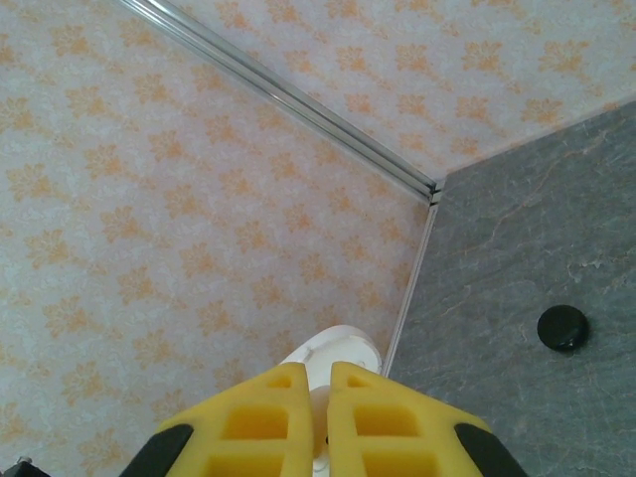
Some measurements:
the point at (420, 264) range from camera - 70 cm
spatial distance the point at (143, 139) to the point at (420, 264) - 51 cm
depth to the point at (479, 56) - 51 cm
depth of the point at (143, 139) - 60 cm
